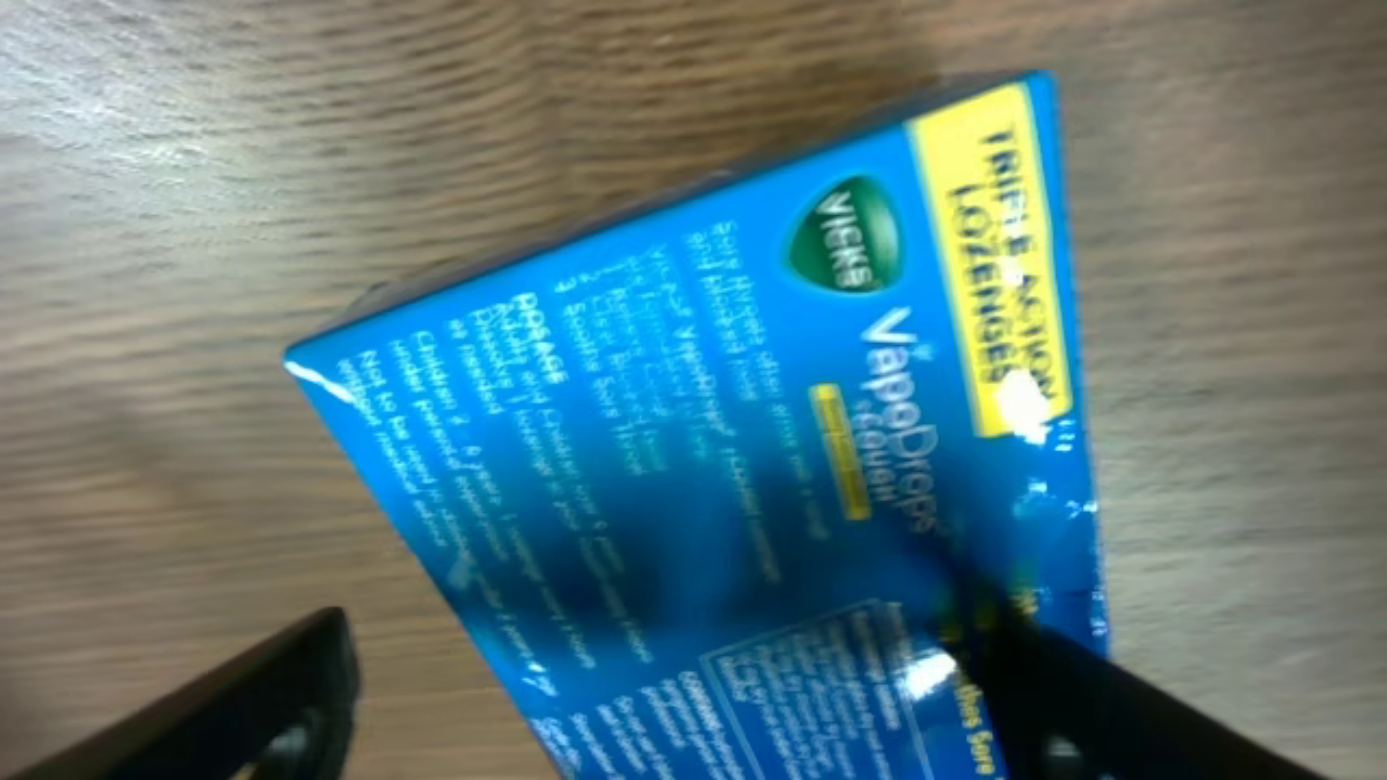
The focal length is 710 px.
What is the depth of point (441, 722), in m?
0.135
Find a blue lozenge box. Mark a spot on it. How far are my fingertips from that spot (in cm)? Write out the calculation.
Where the fingertips would meet: at (685, 645), depth ~ 9.5 cm
Blue lozenge box: at (672, 419), depth ~ 6.6 cm
Forward = object depth - fingertip depth = 6.6 - 9.5 = -2.9 cm
Right of the fingertips ~ -0.1 cm
Down from the fingertips ~ -3.2 cm
Straight-line distance = sqrt(forward**2 + right**2 + down**2) = sqrt((-2.9)**2 + (-0.1)**2 + (-3.2)**2) = 4.3 cm
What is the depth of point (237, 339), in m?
0.103
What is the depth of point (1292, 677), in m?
0.127
